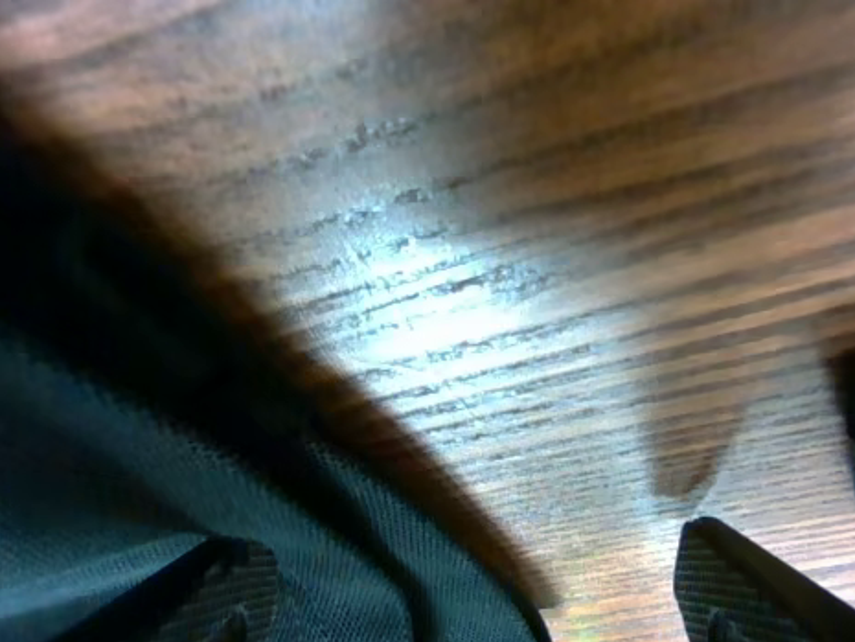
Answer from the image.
Q1. Does the end effector have to travel left to line up with the black fabric seen at (107, 440)? Reply YES or NO.
A1. YES

